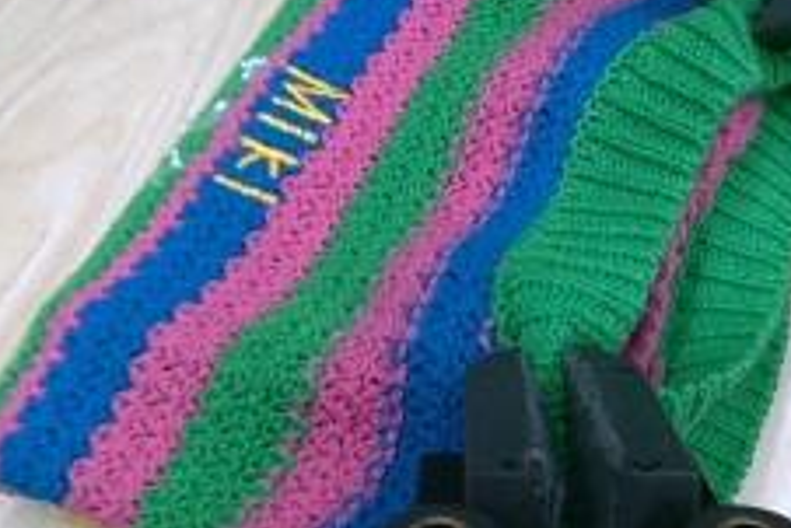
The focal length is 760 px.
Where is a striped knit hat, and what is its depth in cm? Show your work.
Pixel: (491, 162)
Opposite edges: (182, 141), (759, 418)
Apparent size = sqrt((759 - 182)^2 + (418 - 141)^2) = 640 px
True size: about 12.6 cm
Distance from the camera = focal length * true size / apparent size = 760 * 12.6 / 640 = 15.0 cm
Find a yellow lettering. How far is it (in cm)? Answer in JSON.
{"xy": [306, 89], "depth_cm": 16.1}
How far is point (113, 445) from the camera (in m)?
0.111
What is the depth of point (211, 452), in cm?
11.0
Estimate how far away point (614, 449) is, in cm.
7.8
